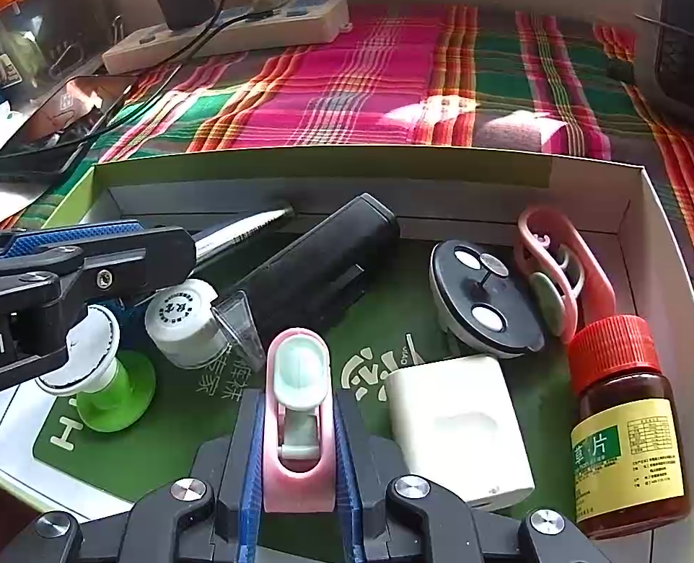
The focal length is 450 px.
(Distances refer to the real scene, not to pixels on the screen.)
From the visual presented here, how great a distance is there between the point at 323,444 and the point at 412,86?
234 mm

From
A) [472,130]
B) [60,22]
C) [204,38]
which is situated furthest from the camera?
[60,22]

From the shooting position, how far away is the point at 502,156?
14.9 centimetres

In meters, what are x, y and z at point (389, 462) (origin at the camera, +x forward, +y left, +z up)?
(0.090, -0.010, -0.039)

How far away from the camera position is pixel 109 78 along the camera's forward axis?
1.108ft

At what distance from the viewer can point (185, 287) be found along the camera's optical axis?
0.477 feet

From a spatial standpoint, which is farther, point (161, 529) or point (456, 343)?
point (456, 343)

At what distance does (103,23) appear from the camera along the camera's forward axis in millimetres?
491

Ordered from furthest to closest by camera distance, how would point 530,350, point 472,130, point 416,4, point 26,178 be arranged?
point 416,4 > point 26,178 > point 472,130 > point 530,350

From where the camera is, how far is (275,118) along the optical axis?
25.0 cm

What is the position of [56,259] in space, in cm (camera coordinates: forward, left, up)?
(8.4, 6.5, 0.5)

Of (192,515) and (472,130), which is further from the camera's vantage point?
(472,130)

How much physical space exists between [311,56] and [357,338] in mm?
259

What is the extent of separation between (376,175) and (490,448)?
108 millimetres

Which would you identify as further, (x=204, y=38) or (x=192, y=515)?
(x=204, y=38)

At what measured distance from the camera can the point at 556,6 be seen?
13.51 inches

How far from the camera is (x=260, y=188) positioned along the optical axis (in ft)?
0.599

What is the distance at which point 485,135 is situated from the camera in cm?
21.5

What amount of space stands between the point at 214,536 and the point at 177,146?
0.770ft

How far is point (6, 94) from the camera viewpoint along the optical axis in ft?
1.422

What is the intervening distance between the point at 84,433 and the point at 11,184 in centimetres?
21.9

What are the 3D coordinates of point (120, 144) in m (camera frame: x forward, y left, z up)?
(0.270, 0.155, 0.098)

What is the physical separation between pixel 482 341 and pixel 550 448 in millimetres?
40
